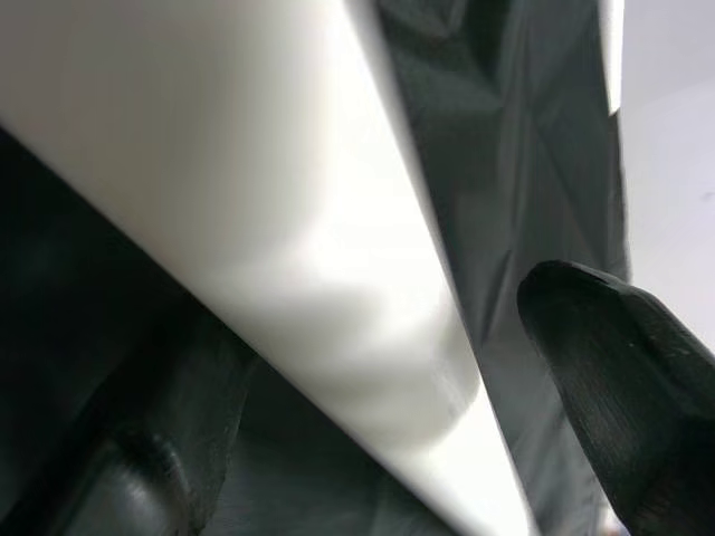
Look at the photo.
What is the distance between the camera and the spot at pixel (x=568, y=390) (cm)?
Roughly 8.0 cm from the viewpoint.
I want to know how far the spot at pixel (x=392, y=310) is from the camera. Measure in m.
0.079 m, roughly.
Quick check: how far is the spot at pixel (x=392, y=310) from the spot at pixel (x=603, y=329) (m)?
roughly 0.033 m
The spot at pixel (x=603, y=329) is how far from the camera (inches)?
2.7 in, roughly.
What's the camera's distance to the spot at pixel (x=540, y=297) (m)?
The depth is 0.086 m.
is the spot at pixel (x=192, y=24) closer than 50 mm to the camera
No.
